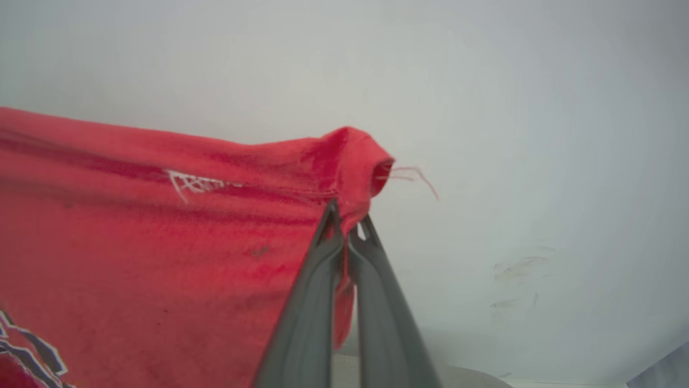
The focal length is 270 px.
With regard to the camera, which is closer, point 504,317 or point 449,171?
point 449,171

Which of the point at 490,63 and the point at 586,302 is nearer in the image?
the point at 490,63

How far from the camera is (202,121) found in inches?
13.21

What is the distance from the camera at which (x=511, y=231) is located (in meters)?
0.40

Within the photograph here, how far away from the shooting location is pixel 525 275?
443 millimetres

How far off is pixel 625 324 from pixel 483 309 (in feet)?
1.05

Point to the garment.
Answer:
(162,231)

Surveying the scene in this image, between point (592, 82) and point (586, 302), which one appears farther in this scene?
point (586, 302)

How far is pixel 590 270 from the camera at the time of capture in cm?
43.5

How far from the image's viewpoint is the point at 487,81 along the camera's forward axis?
0.31m

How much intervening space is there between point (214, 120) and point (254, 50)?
100 mm

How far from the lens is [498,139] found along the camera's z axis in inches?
13.33

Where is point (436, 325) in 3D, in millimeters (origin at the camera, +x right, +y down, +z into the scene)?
(181, 260, 509)

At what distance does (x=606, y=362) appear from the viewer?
0.57 m

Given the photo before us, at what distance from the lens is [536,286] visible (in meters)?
0.46

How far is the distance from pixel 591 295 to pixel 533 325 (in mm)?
117

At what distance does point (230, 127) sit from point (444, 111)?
10.70 inches

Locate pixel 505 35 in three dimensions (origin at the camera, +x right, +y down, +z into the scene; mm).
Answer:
(181, -175, 289)
